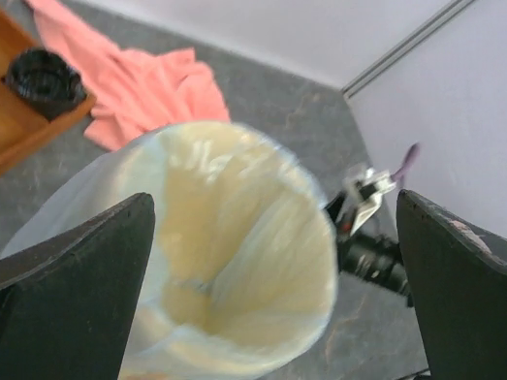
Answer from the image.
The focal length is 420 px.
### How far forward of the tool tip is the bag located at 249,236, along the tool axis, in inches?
6 inches

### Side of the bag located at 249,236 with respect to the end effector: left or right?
left

